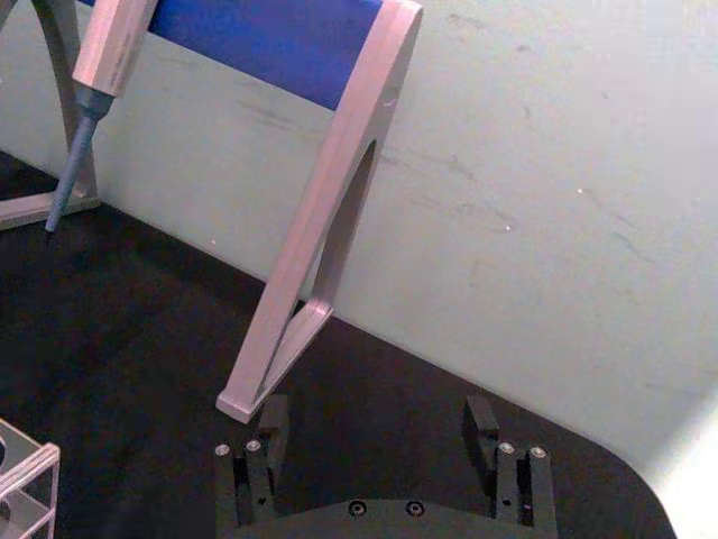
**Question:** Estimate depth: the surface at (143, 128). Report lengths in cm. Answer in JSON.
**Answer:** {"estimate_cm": 45.0}

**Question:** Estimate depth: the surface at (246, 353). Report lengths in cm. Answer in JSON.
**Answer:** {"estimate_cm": 29.1}

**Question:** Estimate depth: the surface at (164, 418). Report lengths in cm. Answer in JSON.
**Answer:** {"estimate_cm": 28.1}

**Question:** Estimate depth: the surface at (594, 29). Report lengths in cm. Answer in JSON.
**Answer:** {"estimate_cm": 31.9}

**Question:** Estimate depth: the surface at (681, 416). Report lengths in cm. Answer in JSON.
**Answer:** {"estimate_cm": 39.9}

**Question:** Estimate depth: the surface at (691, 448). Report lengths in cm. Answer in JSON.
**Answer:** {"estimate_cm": 40.6}

